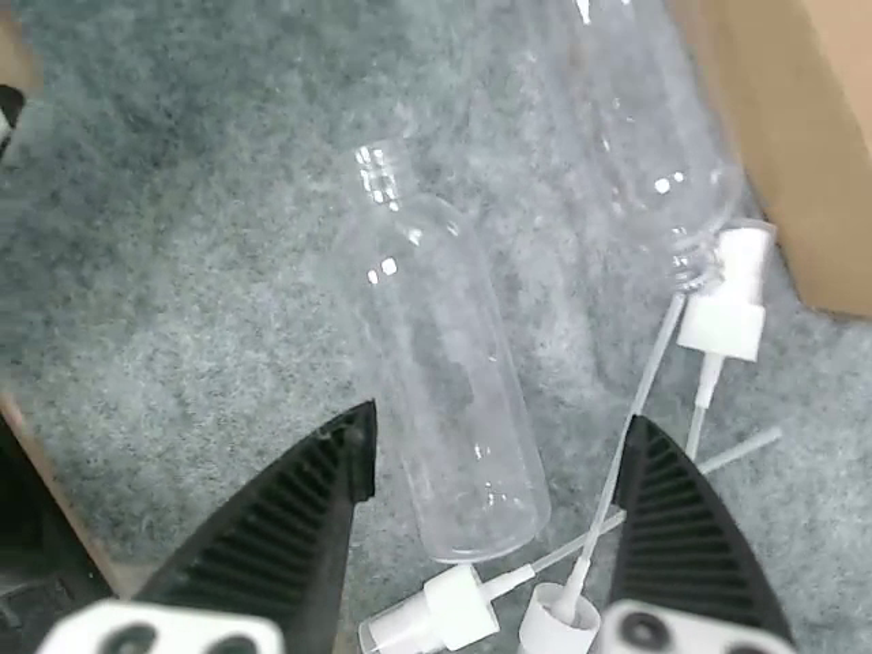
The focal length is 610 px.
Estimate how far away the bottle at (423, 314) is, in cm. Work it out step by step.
Real size ~ 13.8 cm
Edges: (376, 143), (490, 558)
Apparent size = sqrt((490 - 376)**2 + (558 - 143)**2) = 430 px
Depth = focal length * real size / apparent size = 610 * 13.8 / 430 = 19.6 cm
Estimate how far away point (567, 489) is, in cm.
20.6
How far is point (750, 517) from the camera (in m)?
0.216
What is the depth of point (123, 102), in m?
0.173
